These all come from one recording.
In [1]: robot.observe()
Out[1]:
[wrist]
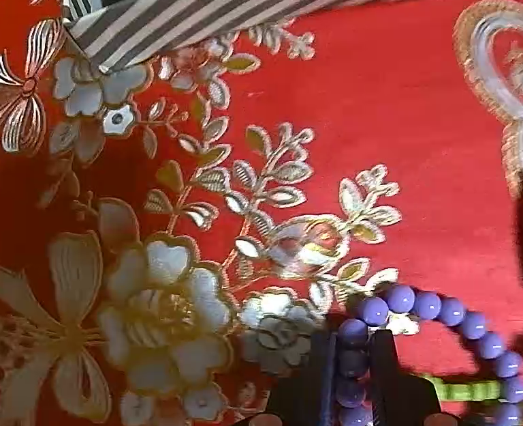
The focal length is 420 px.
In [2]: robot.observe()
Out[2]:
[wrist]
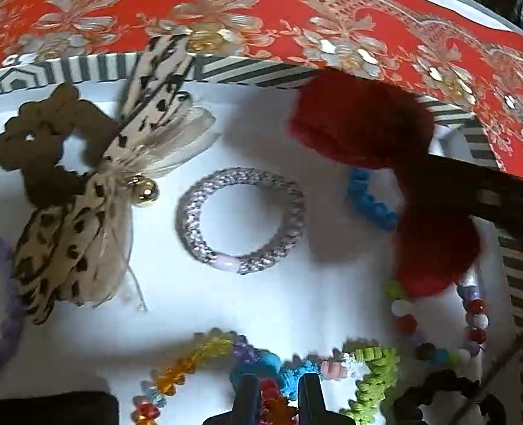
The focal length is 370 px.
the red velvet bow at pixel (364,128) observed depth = 14 centimeters
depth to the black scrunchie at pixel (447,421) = 16 centimeters
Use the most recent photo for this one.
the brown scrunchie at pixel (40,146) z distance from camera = 16 centimeters
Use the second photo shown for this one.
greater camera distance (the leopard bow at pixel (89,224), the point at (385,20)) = the point at (385,20)
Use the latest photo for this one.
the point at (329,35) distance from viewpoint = 28 centimeters
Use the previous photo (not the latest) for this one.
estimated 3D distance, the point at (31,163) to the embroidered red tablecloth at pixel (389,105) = 14 centimeters
